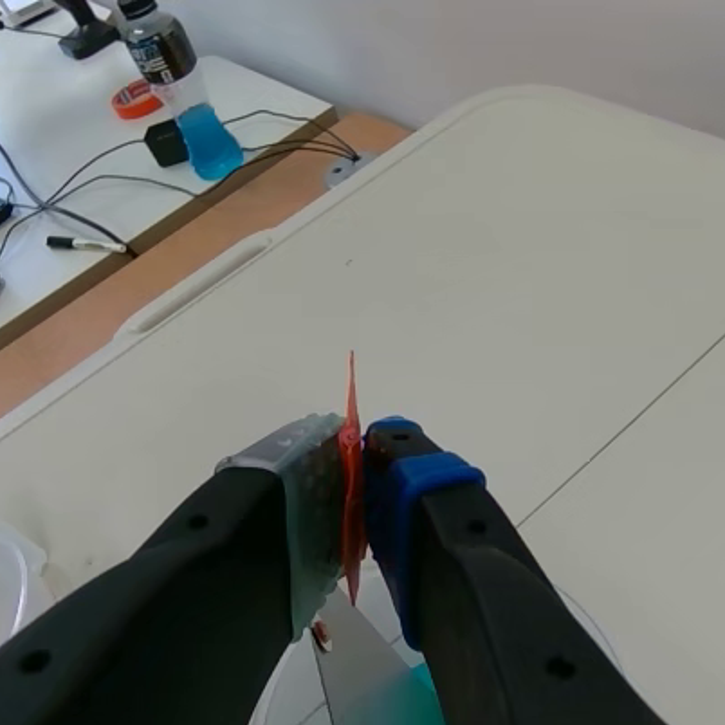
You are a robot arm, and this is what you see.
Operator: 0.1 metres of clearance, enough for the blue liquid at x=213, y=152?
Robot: Yep
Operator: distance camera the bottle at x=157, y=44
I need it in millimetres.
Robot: Approximately 796 millimetres.
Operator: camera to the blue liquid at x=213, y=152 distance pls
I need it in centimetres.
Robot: About 92.2 centimetres from the camera.
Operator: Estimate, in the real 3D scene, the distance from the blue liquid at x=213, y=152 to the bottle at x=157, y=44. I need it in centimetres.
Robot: roughly 15.0 centimetres
